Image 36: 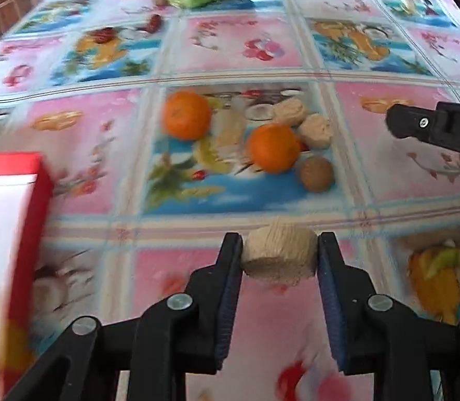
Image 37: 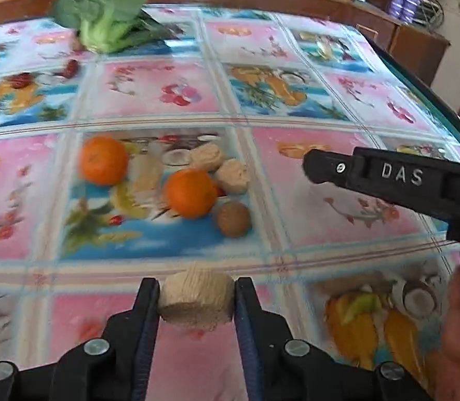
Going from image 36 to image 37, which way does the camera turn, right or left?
right

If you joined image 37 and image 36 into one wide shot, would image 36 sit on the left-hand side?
yes

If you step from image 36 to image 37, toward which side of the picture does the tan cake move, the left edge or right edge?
left edge

